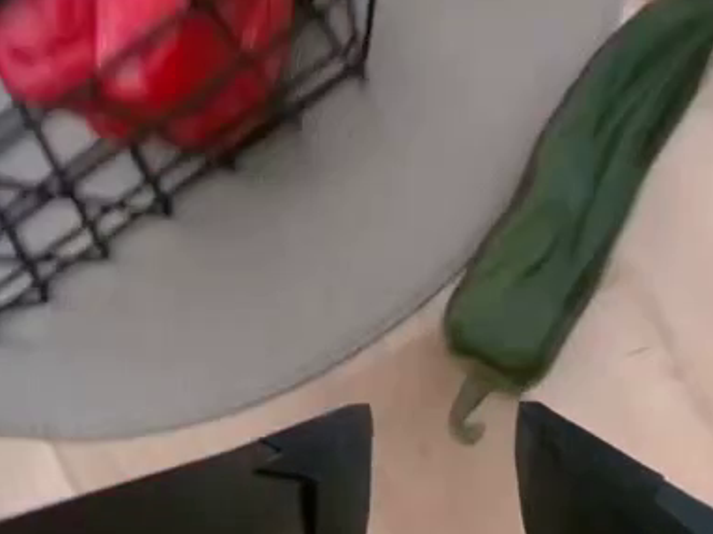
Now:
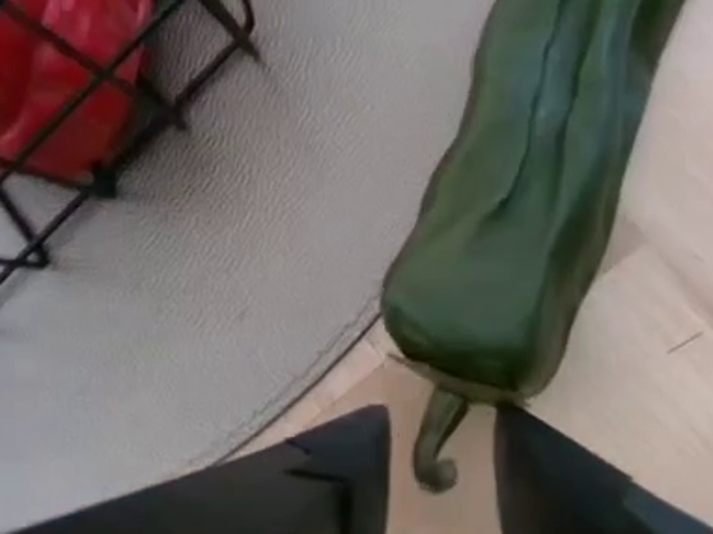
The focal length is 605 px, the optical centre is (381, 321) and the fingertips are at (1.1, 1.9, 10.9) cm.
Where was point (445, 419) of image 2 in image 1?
[473, 397]
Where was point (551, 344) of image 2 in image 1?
[551, 353]
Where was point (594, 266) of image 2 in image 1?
[588, 298]
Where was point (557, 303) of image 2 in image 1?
[560, 329]
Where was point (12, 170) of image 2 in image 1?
[158, 139]
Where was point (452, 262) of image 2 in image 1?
[497, 299]
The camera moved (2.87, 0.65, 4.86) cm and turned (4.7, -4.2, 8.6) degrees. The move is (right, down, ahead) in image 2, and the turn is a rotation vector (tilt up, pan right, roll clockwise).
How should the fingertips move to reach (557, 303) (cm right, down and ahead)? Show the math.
Same point in image 1: (560, 329)
Lens distortion: small
With the camera's turn undone = (560, 329) rotated by (-4.7, 4.2, -8.6) degrees = (613, 348)
Parallax in x = 613 - 557 = 56 px
Pixels from centre = 613 - 381 = 232 px
Depth = (focal length * move right - pixels from centre * move ahead) / parallax = (605 * 2.87 - 232 * 4.86) / 56 = (1736.35 - 1127.52) / 56 = 608.83 / 56 = 10.9 cm
Right of the camera = (x - centre x) * depth / focal length = (557 - 381) * 10.9 / 605 = 3.2 cm
Down from the camera = (y - centre y) * depth / focal length = (303 - 321) * 10.9 / 605 = -0.3 cm
From the fingertips = (right, down, depth) - fingertips = (3.2, -0.3, 10.9) - (1.1, 1.9, 10.9) = (2.1, -2.2, 0.0) cm
Between the fingers? no
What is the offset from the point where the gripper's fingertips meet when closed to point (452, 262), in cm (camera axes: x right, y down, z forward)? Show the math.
Same point in image 1: (497, 299)
Lens distortion: small
With the camera's turn undone = (497, 299) rotated by (-4.7, 4.2, -8.6) degrees = (543, 328)
Parallax in x = 543 - 452 = 91 px
Pixels from centre = 543 - 381 = 162 px
Depth = (focal length * move right - pixels from centre * move ahead) / parallax = (605 * 2.87 - 162 * 4.86) / 91 = (1736.35 - 787.32) / 91 = 949.03 / 91 = 10.4 cm
Right of the camera = (x - centre x) * depth / focal length = (452 - 381) * 10.4 / 605 = 1.2 cm
Down from the camera = (y - centre y) * depth / focal length = (262 - 321) * 10.4 / 605 = -1.0 cm
From the fingertips = (right, down, depth) - fingertips = (1.2, -1.0, 10.4) - (1.1, 1.9, 10.9) = (0.1, -2.9, -0.5) cm
Between the fingers? no
